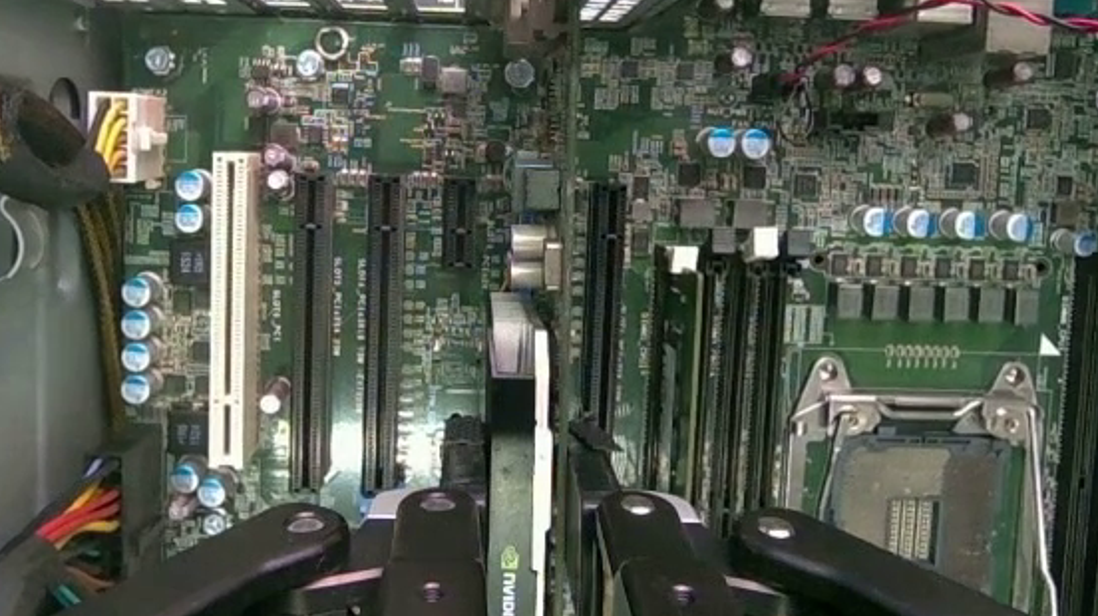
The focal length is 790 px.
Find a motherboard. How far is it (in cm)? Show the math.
Pixel: (794, 279)
Edge pixels: (128, 348), (1073, 282)
Size in the image = √((1073 - 128)² + (348 - 282)²) = 947 px
Physical size ≈ 27.2 cm
Depth = focal length · physical size / size in the image = 790 · 27.2 / 947 = 22.7 cm
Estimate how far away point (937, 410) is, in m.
0.227
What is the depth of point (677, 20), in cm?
22.0
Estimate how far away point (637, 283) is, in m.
0.224
